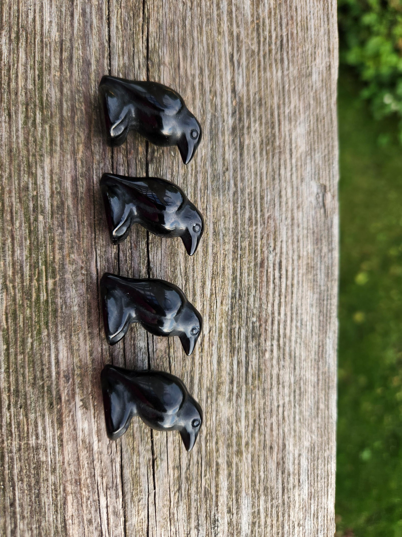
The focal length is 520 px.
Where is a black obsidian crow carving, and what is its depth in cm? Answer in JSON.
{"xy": [149, 403], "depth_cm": 17.3}
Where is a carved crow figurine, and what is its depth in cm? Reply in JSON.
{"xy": [148, 115], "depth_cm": 17.3}
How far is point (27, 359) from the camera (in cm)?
17.8
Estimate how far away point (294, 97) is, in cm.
21.0
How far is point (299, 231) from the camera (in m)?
0.214
